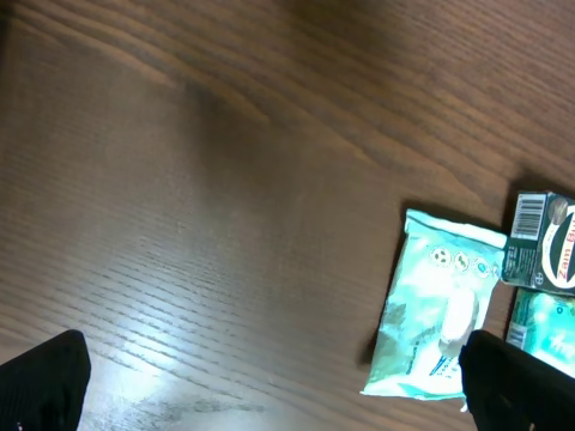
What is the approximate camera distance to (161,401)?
0.251 m

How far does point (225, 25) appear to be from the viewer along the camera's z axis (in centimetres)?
24.8

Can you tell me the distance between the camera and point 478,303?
252mm

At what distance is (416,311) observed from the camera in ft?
0.824

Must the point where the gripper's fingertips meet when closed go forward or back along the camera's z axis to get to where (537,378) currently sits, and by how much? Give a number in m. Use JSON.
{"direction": "back", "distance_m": 0.024}

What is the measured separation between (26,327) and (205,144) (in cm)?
16.1

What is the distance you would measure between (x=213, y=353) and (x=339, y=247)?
110 mm

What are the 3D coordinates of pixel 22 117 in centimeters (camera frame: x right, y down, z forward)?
(-16.3, -6.0, 23.0)

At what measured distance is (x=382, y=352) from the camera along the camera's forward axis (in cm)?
25.8

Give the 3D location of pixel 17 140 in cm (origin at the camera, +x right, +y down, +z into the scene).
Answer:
(-16.6, -4.6, 23.0)

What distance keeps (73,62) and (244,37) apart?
0.108m

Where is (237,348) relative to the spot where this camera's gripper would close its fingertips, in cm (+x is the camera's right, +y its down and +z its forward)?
(-2.8, 5.5, 16.3)

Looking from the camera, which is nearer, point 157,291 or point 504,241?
point 157,291

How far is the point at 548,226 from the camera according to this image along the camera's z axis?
0.856 ft

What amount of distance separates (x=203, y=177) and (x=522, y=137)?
0.229m

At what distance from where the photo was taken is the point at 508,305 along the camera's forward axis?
11.35 inches

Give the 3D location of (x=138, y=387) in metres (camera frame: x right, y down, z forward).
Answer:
(-0.097, 0.112, 0.248)

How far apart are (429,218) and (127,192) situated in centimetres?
19.8

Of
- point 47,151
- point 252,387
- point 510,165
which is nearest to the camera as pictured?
point 47,151

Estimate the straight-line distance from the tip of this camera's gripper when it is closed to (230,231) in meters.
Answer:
0.164

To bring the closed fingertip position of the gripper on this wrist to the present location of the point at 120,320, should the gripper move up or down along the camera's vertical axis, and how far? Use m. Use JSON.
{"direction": "down", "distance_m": 0.033}

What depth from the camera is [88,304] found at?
0.241 meters

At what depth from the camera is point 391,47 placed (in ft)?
0.873

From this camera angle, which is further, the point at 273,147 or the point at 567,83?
the point at 567,83

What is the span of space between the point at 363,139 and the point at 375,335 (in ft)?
0.445

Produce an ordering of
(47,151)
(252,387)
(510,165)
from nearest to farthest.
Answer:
(47,151) → (252,387) → (510,165)
